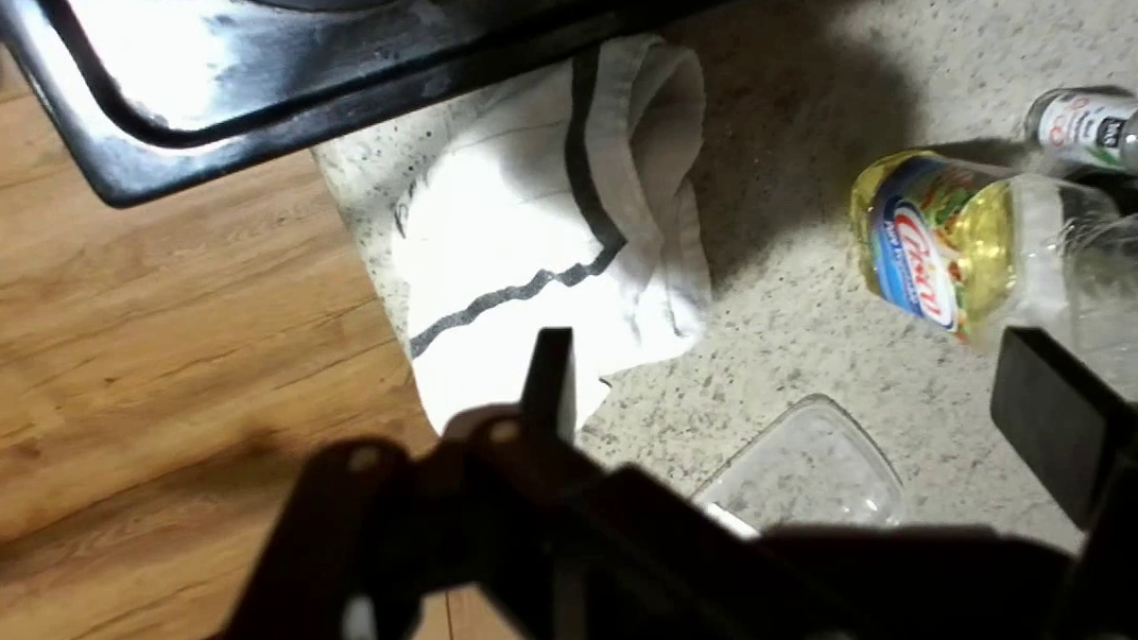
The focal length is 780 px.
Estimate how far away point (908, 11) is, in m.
0.509
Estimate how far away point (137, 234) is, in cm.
123.2
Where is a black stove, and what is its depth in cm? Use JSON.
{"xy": [194, 79], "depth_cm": 35.3}
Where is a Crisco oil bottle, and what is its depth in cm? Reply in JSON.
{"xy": [964, 225], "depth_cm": 43.6}
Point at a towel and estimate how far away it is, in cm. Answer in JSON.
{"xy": [549, 241], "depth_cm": 43.9}
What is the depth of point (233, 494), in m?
1.418
